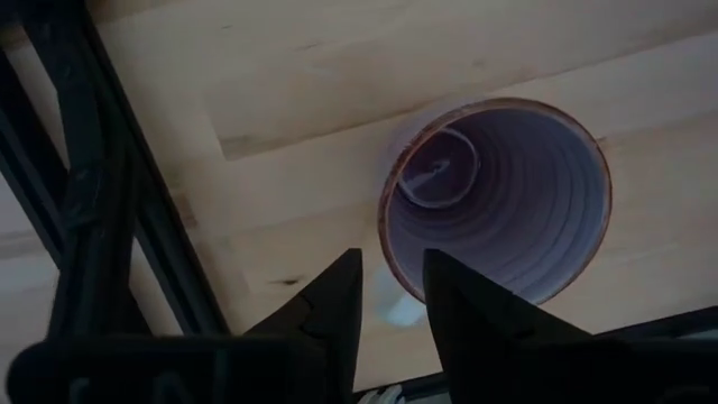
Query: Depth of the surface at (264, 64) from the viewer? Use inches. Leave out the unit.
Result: 8.6
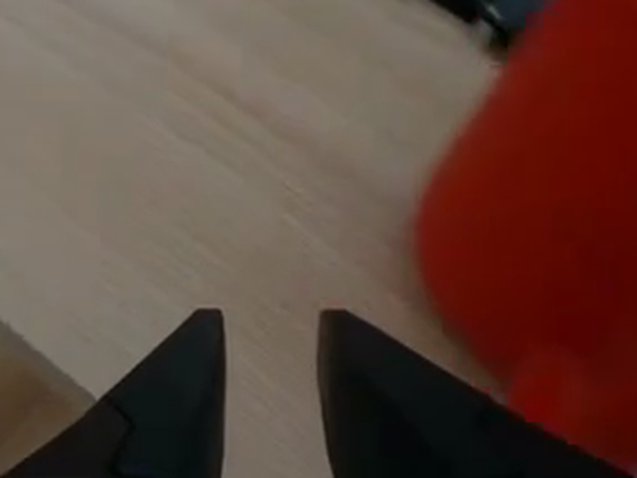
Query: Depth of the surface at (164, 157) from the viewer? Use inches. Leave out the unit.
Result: 7.6
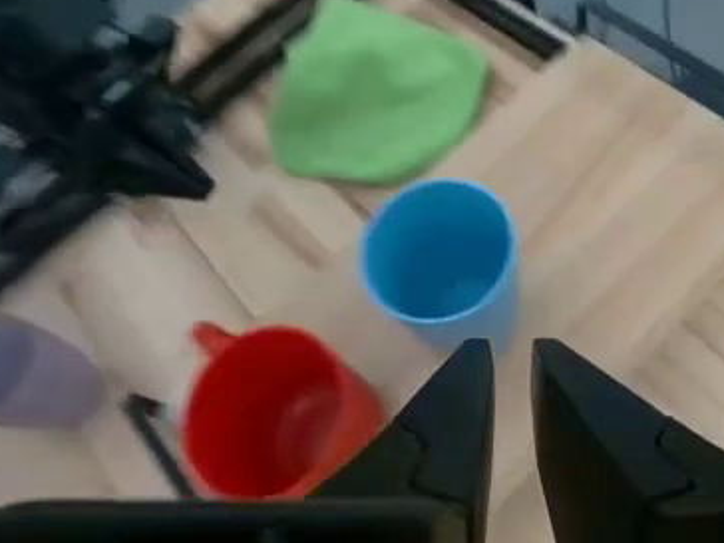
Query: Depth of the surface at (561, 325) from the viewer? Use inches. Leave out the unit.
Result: 15.0
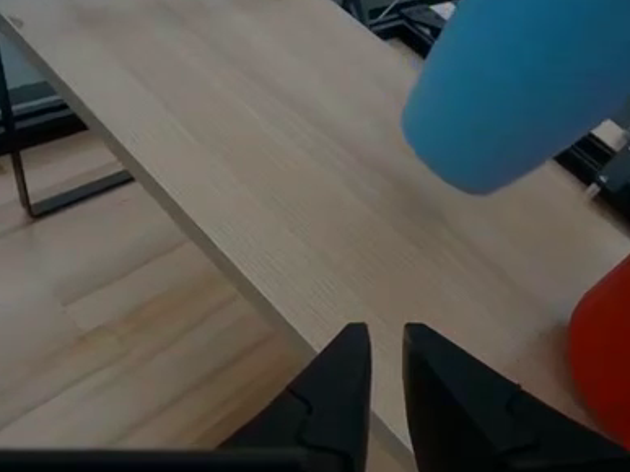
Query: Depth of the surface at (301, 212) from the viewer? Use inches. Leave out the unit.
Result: 9.0
